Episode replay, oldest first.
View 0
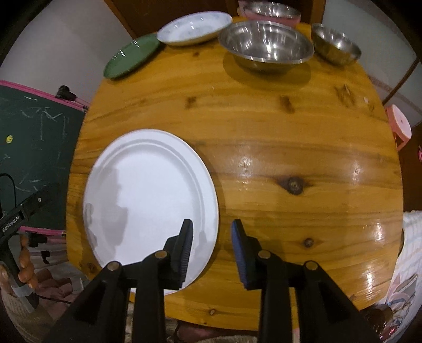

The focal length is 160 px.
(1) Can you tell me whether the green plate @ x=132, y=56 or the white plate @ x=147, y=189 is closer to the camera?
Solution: the white plate
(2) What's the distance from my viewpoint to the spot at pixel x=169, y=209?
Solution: 189 millimeters
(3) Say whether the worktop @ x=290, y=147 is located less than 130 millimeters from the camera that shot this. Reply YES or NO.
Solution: NO
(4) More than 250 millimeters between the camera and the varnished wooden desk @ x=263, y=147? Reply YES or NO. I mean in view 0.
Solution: NO
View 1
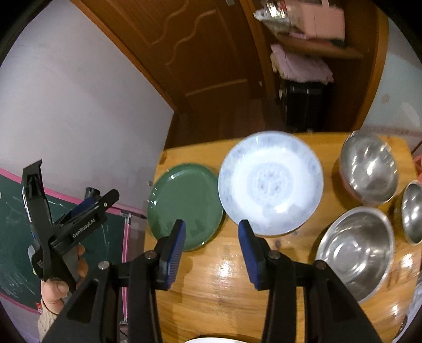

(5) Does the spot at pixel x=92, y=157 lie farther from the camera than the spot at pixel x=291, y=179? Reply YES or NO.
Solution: YES
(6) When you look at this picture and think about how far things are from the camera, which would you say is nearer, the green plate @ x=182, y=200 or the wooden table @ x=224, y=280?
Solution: the wooden table
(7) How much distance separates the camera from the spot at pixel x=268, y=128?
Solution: 1054 millimeters
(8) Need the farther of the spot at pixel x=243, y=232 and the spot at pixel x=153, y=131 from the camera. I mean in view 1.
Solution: the spot at pixel x=153, y=131
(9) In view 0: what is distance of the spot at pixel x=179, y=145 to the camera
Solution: 185 millimeters
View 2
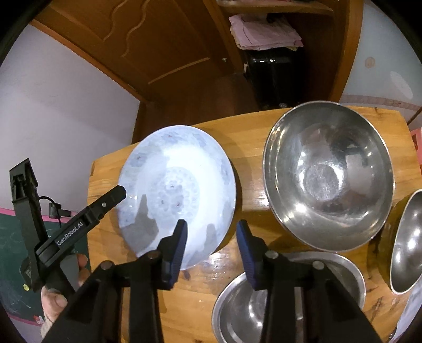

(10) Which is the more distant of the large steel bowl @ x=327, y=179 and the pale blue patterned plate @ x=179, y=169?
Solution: the pale blue patterned plate
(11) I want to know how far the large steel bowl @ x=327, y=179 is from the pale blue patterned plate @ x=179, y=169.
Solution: 171 millimeters
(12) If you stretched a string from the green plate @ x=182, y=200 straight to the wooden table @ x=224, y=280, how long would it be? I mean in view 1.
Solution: 174 millimeters
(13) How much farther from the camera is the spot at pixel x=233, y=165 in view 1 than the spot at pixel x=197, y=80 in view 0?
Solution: 66 millimeters
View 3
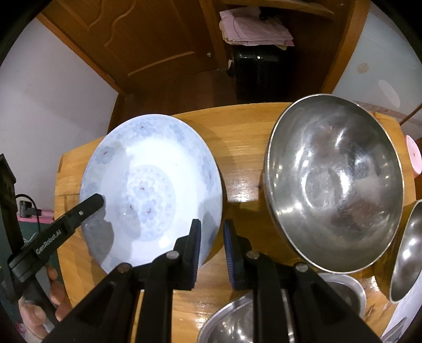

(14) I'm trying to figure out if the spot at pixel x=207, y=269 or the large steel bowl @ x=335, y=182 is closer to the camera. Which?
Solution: the large steel bowl @ x=335, y=182
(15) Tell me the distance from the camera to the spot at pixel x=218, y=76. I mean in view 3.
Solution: 959 millimeters
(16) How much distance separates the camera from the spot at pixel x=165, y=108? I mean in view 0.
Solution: 224 millimeters
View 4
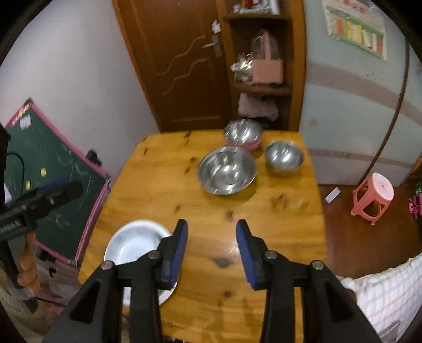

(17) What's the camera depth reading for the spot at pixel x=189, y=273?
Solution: 304 millimeters
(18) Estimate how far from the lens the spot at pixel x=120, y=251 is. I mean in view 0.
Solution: 193 millimeters
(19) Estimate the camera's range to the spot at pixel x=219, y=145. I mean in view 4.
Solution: 533 millimeters
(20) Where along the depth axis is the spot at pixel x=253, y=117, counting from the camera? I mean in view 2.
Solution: 190 millimeters
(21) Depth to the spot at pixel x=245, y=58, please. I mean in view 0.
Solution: 160 millimeters
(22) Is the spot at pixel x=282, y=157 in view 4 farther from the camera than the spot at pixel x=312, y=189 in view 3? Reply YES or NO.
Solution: YES
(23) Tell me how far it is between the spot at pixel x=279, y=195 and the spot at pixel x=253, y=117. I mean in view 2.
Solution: 123 millimeters
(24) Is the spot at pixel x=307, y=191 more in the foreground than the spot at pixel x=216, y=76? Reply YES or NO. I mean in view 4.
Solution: YES
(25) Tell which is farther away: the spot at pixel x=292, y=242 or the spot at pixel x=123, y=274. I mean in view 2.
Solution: the spot at pixel x=292, y=242
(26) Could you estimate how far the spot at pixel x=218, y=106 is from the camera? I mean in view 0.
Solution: 205 millimeters
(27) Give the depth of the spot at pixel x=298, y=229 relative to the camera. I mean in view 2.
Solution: 94 millimeters
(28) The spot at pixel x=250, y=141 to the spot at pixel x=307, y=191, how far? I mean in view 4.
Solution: 222 millimeters
